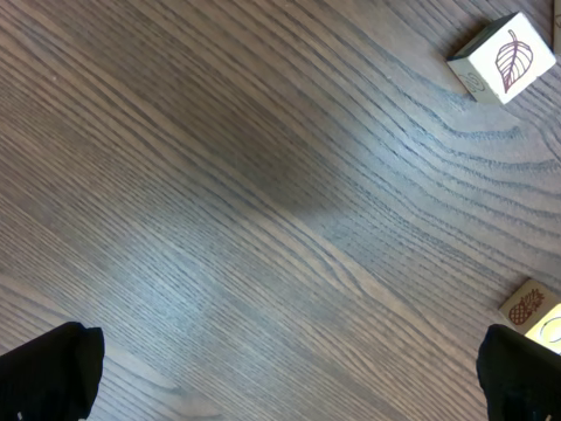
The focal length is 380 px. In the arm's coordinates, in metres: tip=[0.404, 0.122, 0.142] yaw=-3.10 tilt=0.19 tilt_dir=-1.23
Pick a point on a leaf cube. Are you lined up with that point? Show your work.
Leaf cube: at (508, 59)
Going straight down, the gripper lands at: (287, 200)
Offset right in the picture ≈ 0.103 m
Offset up in the picture ≈ 0.080 m
Picture right, in the arm's axes = (cos(yaw), sin(yaw)) = (cos(-3.10), sin(-3.10)) = (-0.999, -0.042)
Picture up, in the arm's axes = (-sin(yaw), cos(yaw)) = (0.042, -0.999)
Move = offset right × picture right + offset up × picture up = 0.103 × (-0.999, -0.042) + 0.080 × (0.042, -0.999) = (-0.100, -0.084) m
Target = tip + move = (0.404, 0.122) + (-0.100, -0.084) = (0.304, 0.038) m
Distance to move = √((-0.100)² + (-0.084)²) = 0.131 m
Lined up (within 0.02 m)? 0.131 ≥ 0.02, so no
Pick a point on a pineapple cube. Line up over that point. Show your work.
Pineapple cube: at (525, 306)
Going straight down, the gripper lands at: (287, 200)
Offset right in the picture ≈ 0.148 m
Offset up in the picture ≈ -0.060 m
Picture right, in the arm's axes = (cos(yaw), sin(yaw)) = (cos(-3.10), sin(-3.10)) = (-0.999, -0.042)
Picture up, in the arm's axes = (-sin(yaw), cos(yaw)) = (0.042, -0.999)
Move = offset right × picture right + offset up × picture up = 0.148 × (-0.999, -0.042) + (-0.060) × (0.042, -0.999) = (-0.150, 0.054) m
Target = tip + move = (0.404, 0.122) + (-0.150, 0.054) = (0.254, 0.176) m
Distance to move = √((-0.150)² + 0.054²) = 0.159 m
Lined up to begin with (within 0.02 m)? 0.159 ≥ 0.02, so no
